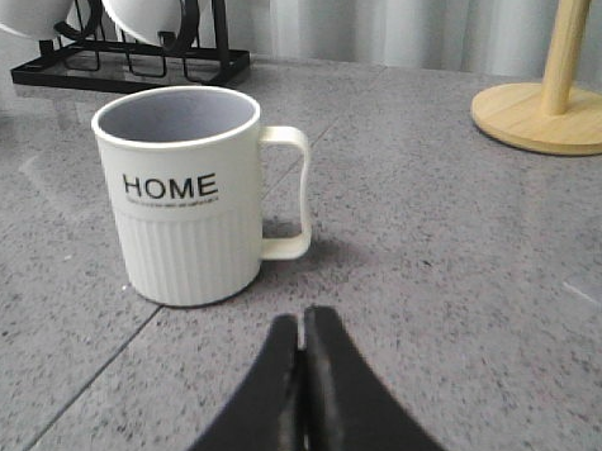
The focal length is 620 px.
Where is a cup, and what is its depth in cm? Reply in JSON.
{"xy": [178, 147], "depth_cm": 27.4}
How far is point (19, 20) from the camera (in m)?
0.603
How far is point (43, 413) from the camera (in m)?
0.268
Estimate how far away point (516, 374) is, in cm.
28.1
